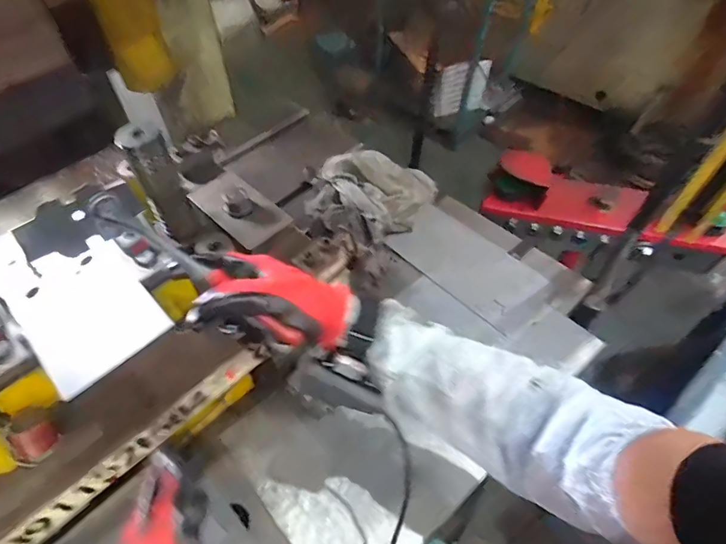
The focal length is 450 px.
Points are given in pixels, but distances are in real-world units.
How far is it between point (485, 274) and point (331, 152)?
513 millimetres

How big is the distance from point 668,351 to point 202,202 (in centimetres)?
147.1

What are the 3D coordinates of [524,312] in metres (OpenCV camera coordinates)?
(0.256, 0.065, 0.757)

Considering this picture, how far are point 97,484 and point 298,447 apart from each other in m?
0.261

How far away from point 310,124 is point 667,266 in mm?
1015

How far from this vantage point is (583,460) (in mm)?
319

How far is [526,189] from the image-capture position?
1.215m

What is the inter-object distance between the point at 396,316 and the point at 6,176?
2.195 metres

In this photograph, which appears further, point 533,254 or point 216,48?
point 216,48

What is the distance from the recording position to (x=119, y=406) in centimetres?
47.4

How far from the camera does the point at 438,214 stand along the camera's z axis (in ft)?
2.750

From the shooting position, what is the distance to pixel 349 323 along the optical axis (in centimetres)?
37.5

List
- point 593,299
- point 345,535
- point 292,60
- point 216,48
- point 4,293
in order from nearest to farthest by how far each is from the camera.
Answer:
point 4,293 < point 345,535 < point 593,299 < point 216,48 < point 292,60

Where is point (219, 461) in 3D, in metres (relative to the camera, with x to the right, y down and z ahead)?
(-0.187, 0.245, 0.565)

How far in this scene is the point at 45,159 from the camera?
184.8 cm

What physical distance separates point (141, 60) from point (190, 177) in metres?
0.426

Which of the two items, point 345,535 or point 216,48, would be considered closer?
point 345,535

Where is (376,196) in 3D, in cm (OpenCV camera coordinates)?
(2.2, -13.5, 81.6)

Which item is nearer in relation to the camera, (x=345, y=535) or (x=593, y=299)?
(x=345, y=535)

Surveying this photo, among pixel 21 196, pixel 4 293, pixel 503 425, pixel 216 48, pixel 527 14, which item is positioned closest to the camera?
pixel 503 425

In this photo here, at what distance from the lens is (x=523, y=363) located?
394mm

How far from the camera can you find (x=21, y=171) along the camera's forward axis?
6.039 feet

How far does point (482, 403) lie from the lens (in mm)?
366
